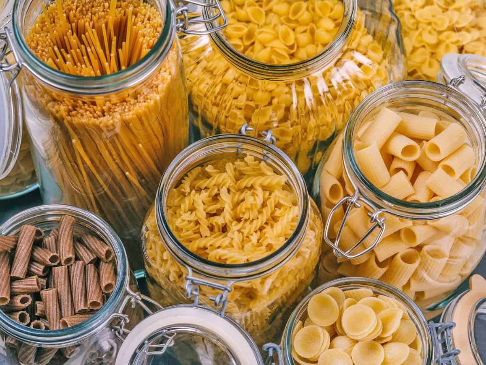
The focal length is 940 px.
What's the overall length of the whole wheat pasta @ (x=22, y=251)?
Answer: Roughly 4.2 cm at its longest.
Width across the whole wheat pasta @ (x=22, y=251), please.
Answer: Somewhere near 1.1 cm.
